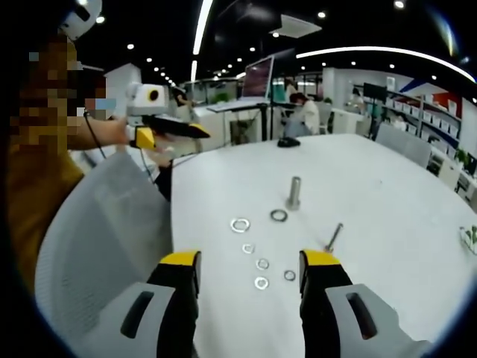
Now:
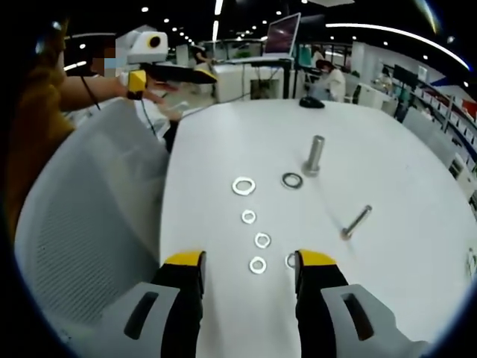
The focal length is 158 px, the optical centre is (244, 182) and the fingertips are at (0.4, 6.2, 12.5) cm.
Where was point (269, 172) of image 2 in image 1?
[259, 210]
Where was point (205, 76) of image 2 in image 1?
[199, 131]
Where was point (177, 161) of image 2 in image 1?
[178, 209]
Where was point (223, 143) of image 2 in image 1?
[216, 190]
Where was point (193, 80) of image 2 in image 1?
[190, 135]
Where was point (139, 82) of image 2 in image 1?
[146, 140]
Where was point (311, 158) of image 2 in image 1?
[292, 195]
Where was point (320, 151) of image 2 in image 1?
[299, 189]
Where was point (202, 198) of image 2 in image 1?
[206, 237]
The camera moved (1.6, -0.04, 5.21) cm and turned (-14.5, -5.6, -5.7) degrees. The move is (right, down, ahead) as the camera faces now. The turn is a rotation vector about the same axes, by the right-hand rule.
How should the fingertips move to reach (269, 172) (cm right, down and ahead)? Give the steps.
Same point in image 1: (259, 210)
Lens distortion: small
With the camera's turn undone = (259, 210) rotated by (14.5, 5.6, 5.7) degrees = (274, 172)
Parallax in x = 274 − 269 = 5 px, too small to triangulate
Estimated depth ≈ 25.4 cm
Right of the camera = (x − centre x) × depth ÷ focal length = (269 − 244) × 25.4 ÷ 158 = 4.0 cm
Down from the camera = (y − centre y) × depth ÷ focal length = (172 − 182) × 25.4 ÷ 158 = -1.6 cm
From the fingertips = (right, down, depth) − fingertips = (4.0, -1.6, 25.4) − (0.4, 6.2, 12.5) = (3.6, -7.8, 12.9) cm
Between the fingers? no
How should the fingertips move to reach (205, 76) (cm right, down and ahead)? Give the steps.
Same point in image 1: (199, 131)
Lens distortion: too large to triangulate
Estimated depth ≈ 20.8 cm
Right of the camera ≈ -6.4 cm
Down from the camera ≈ -17.1 cm
From the fingertips = (right, down, depth) − fingertips = (-6.4, -17.1, 20.8) − (0.4, 6.2, 12.5) = (-6.8, -23.3, 8.3) cm
Between the fingers? no
